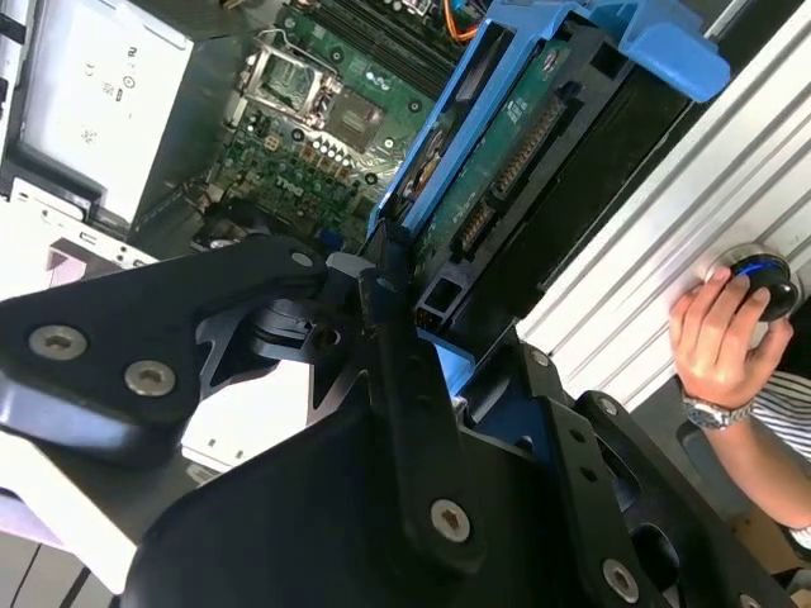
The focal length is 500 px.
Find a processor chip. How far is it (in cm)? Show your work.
Position in the image: (356, 119)
Endpoints: (334, 108), (375, 133)
Size in pixels = √((375 − 334)² + (133 − 108)²) = 48 px
Real size ≈ 4.0 cm
Distance from the camera = focal length × real size ÷ size in pixels = 500 × 4.0 ÷ 48 = 41.7 cm
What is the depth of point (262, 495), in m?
0.065
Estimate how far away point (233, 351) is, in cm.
10.6
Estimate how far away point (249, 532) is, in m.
0.060
